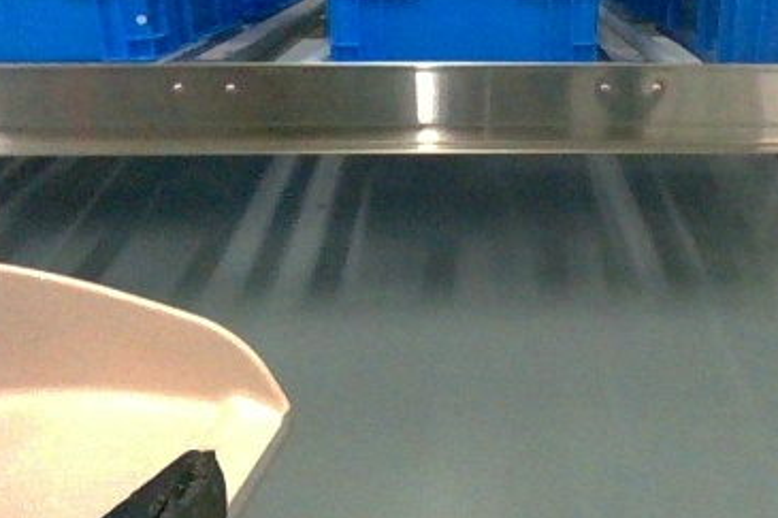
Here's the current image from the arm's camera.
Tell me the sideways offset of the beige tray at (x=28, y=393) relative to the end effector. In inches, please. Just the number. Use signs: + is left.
6.6

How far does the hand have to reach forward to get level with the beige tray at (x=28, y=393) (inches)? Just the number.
5.9

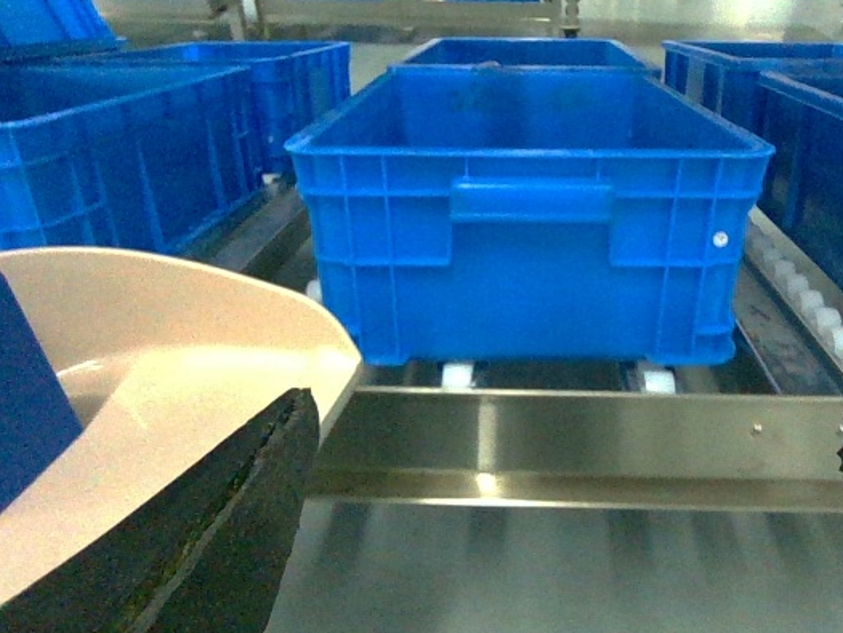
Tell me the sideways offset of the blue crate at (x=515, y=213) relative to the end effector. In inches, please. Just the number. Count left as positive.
0.6

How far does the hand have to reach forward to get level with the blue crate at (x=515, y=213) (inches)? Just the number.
11.3

